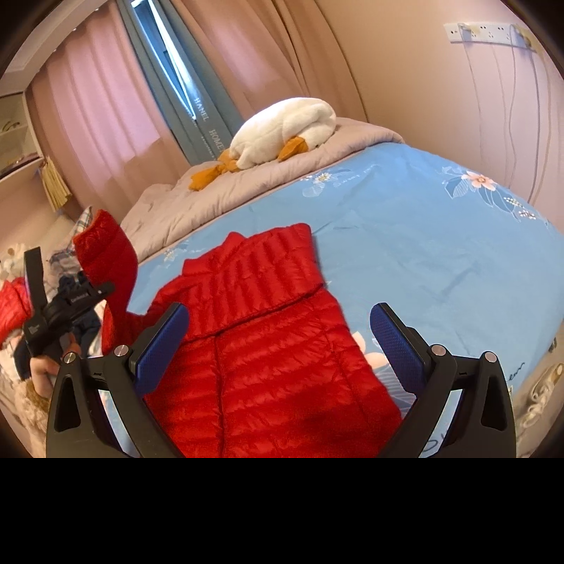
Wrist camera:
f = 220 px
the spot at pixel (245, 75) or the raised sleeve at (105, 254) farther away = the spot at pixel (245, 75)
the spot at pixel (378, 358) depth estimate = 0.22 m
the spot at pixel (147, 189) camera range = 1.33 m
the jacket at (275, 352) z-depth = 0.27 m
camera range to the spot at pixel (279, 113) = 0.74 m
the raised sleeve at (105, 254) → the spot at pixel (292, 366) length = 0.32 m
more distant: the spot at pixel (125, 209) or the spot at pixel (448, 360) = the spot at pixel (125, 209)
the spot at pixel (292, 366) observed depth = 0.25 m
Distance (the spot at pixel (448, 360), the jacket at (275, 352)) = 0.25 m
